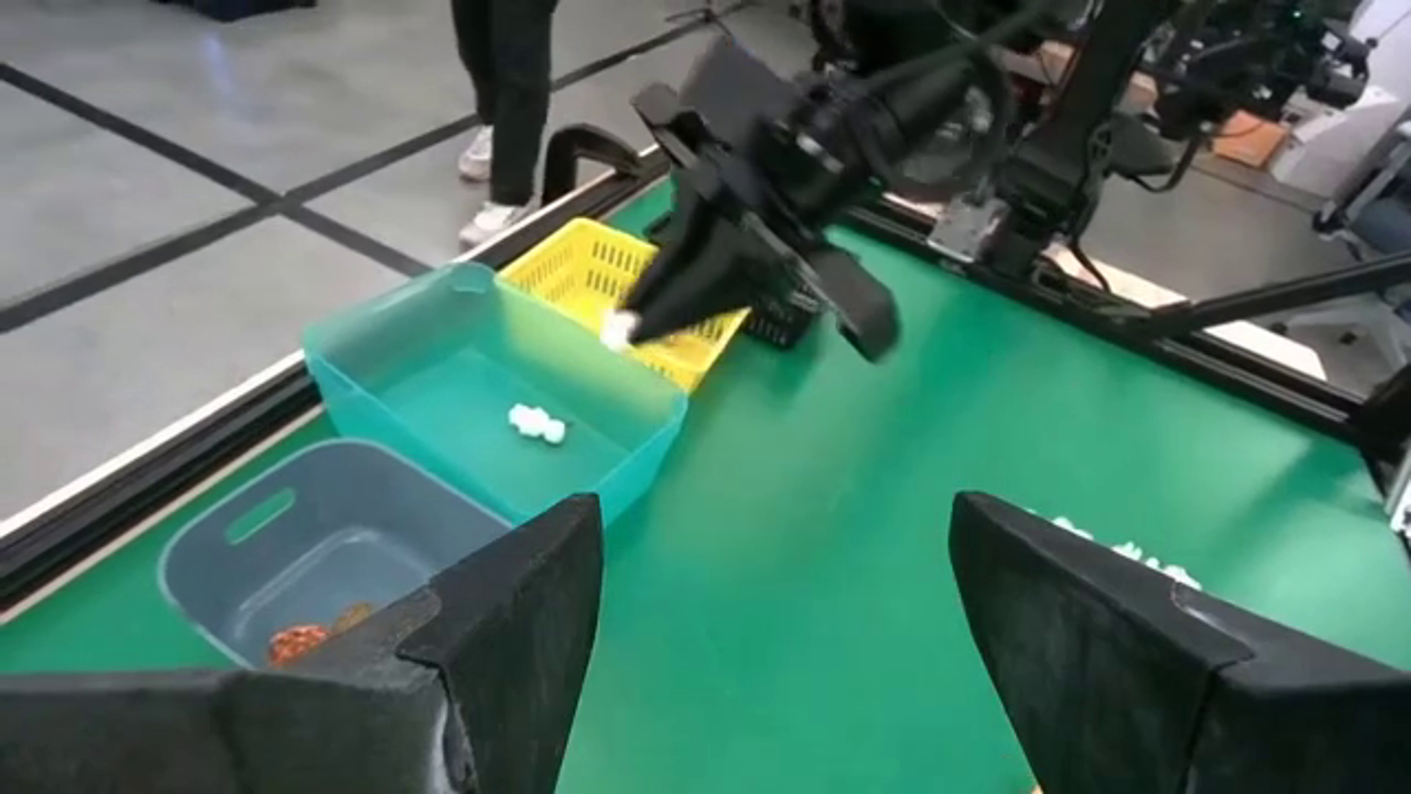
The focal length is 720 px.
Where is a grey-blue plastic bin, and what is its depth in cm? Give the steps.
Pixel: (356, 526)
Edges: (277, 466), (361, 600)
Apparent size = √((361 - 277)² + (600 - 466)²) = 158 px
Actual size ≈ 7.7 cm
Depth = focal length · actual size / apparent size = 720 · 7.7 / 158 = 35.1 cm
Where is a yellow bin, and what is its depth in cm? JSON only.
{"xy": [580, 267], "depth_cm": 56.3}
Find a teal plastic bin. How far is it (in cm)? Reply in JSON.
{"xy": [448, 351], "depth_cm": 48.6}
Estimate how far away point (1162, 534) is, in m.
0.538
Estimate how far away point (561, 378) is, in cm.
47.9
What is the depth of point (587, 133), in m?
0.703
